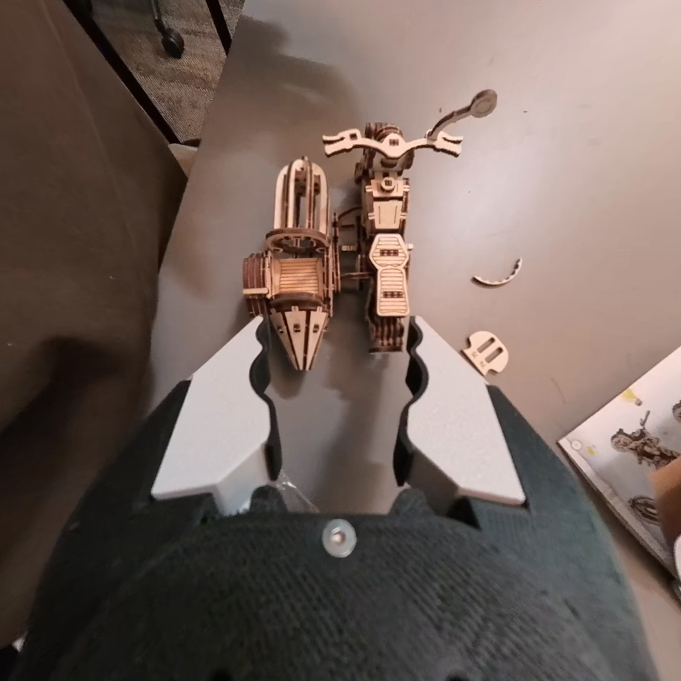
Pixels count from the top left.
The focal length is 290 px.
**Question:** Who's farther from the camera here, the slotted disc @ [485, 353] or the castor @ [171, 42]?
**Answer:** The castor

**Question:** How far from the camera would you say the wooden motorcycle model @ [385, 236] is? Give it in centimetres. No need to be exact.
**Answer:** Approximately 14 cm

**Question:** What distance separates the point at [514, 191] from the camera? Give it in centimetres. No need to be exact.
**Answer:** Approximately 19 cm

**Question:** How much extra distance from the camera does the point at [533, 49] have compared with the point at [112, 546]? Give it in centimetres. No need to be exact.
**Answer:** Approximately 15 cm

